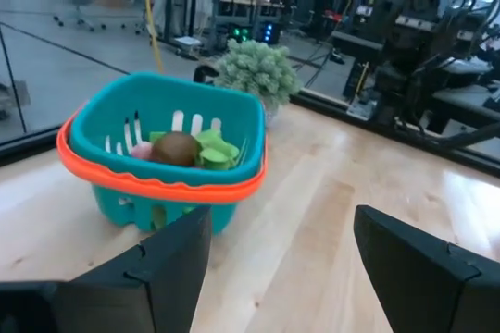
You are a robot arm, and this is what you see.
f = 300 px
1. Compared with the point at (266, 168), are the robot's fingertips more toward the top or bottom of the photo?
bottom
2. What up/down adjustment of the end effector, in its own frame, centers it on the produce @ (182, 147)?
39 mm down
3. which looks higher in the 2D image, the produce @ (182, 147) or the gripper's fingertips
the produce @ (182, 147)
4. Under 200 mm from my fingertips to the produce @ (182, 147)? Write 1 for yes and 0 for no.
0
